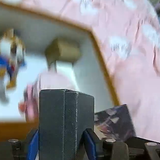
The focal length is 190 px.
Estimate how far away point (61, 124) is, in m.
0.129
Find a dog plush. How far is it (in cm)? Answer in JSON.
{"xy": [7, 60], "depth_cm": 32.8}
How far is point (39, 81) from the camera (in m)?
0.349
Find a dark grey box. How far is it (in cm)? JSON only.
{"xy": [64, 131], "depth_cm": 12.9}
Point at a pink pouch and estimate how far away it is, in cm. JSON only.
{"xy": [55, 80], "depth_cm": 36.1}
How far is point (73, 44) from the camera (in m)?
0.446
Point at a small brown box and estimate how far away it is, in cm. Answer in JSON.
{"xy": [64, 50], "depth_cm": 41.9}
